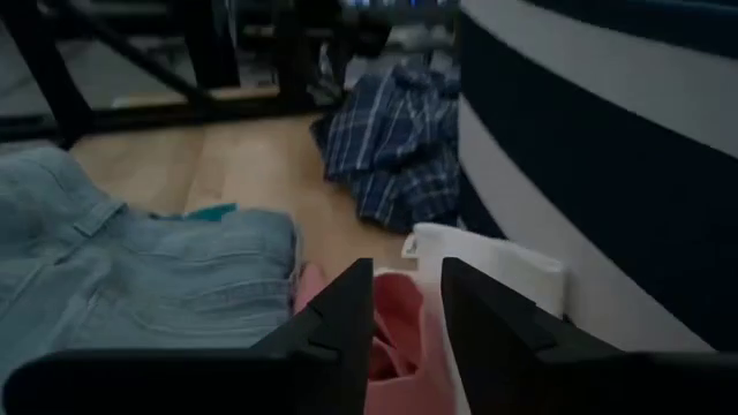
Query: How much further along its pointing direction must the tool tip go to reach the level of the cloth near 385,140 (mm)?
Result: 372 millimeters.
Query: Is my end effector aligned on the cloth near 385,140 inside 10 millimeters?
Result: No.
